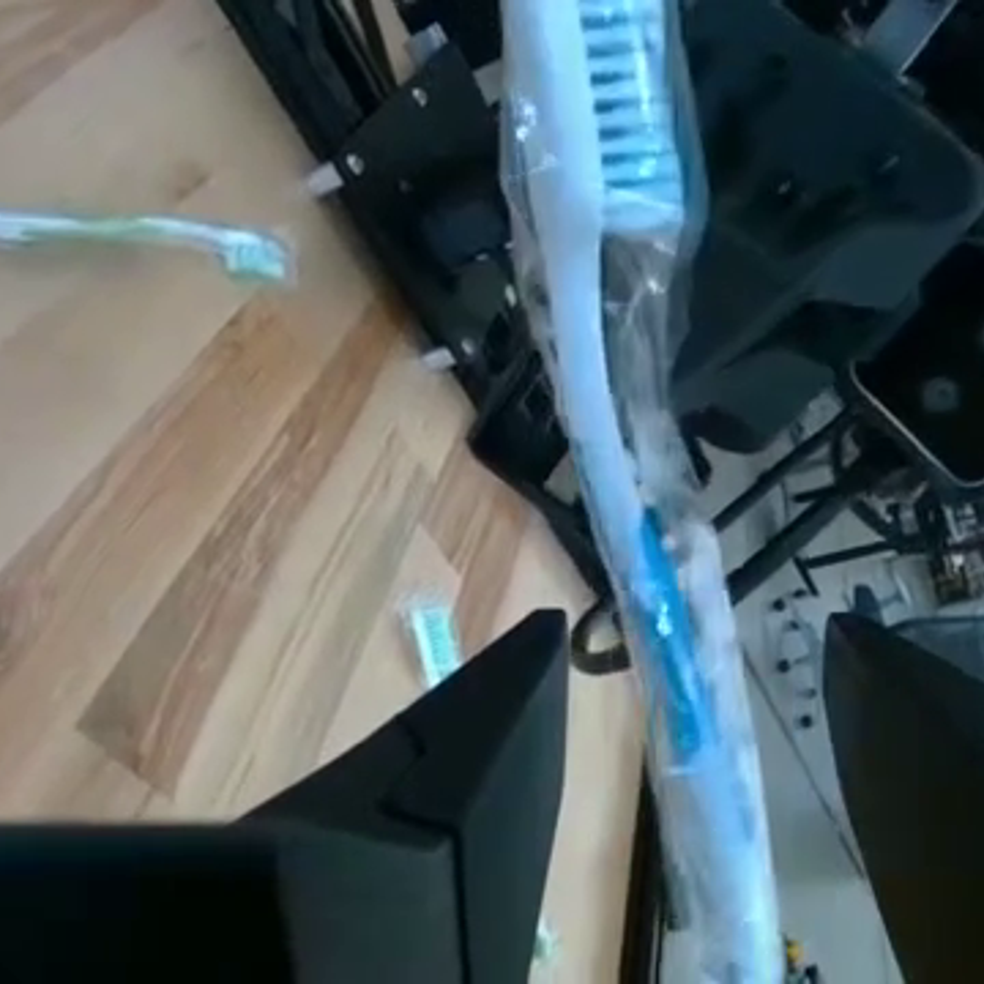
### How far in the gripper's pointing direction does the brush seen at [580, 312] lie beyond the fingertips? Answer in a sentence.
Measured along the approach axis, the fingertips are short of the brush seen at [580, 312] by 0.6 cm.

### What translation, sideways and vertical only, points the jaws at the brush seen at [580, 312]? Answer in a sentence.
Before approaching the brush seen at [580, 312], the arm must first move 1.4 cm left and 4.0 cm up.

